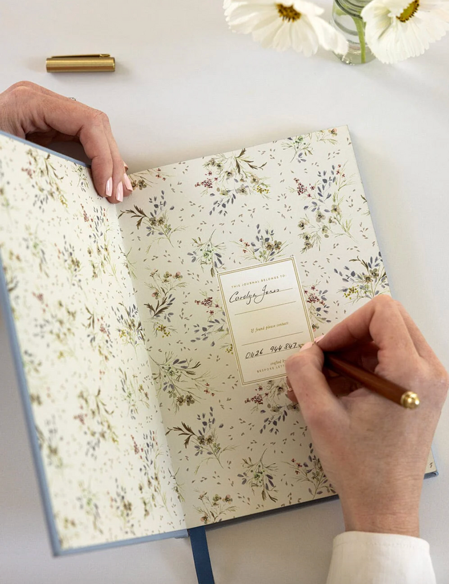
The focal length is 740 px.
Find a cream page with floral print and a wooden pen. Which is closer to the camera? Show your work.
Cream page with floral print: at (192, 317), depth ~ 44.7 cm
Wooden pen: at (372, 381), depth ~ 36.5 cm
Comparison: 36.5 < 44.7
Closer to the camera: wooden pen
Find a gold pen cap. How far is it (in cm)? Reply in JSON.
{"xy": [80, 63], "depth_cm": 48.8}
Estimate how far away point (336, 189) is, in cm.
45.9
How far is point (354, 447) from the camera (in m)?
0.382
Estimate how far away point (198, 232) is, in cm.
45.7
